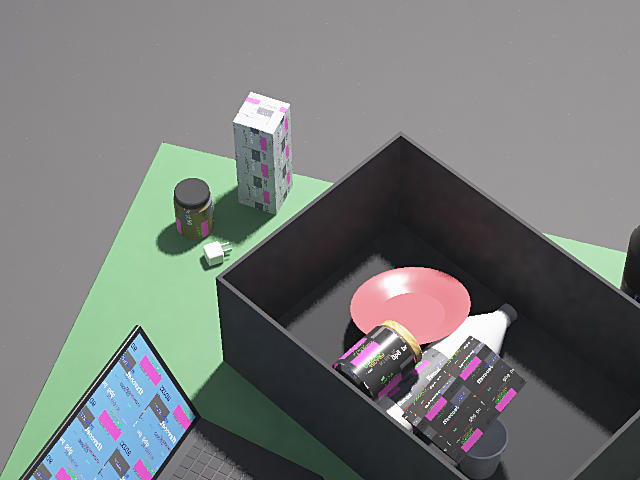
[request] Guess how far the jar near [193, 209] is from the lens.
[reply] About 300 centimetres.
[request] What's farther from the viewpoint: pixel [68, 110] or pixel [318, 302]?
[reply] Pixel [68, 110].
[request] Range to the charger near [215, 252]?
[reply] About 301 centimetres.
